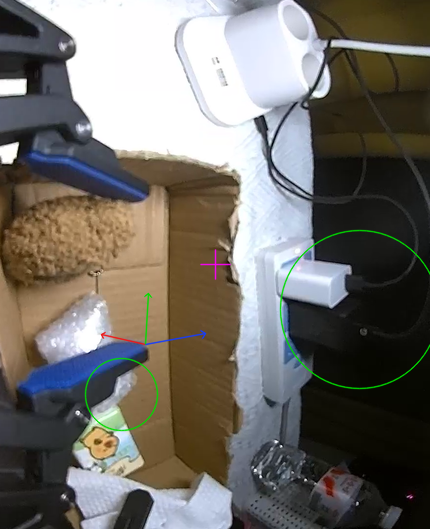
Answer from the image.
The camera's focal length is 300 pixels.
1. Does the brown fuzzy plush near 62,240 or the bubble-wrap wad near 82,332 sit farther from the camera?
The bubble-wrap wad is further.
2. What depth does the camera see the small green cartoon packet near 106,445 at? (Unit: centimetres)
The depth is 17.4 cm.
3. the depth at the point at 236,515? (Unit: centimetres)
Its depth is about 33.3 cm.
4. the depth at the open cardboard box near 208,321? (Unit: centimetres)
The camera is 19.7 cm from the open cardboard box near 208,321.
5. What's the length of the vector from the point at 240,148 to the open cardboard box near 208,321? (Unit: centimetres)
Straight line: 15.7 cm.
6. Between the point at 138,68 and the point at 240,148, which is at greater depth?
It would be the point at 240,148.
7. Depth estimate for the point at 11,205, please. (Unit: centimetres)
I'd say 13.8 cm.
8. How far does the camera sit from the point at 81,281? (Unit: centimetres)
Maybe 17.8 cm.
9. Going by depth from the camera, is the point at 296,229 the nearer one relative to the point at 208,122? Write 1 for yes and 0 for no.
0
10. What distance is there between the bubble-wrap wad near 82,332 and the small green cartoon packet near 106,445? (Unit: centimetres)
About 9.1 cm, straight-line.
